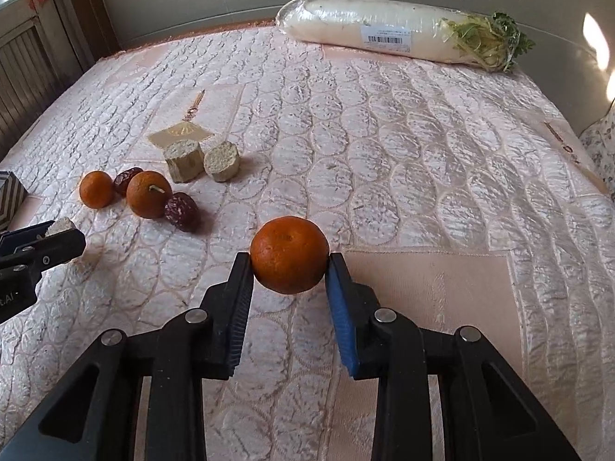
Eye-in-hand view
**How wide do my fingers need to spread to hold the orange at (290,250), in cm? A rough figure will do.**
3 cm

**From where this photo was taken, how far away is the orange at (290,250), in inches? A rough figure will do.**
4 in

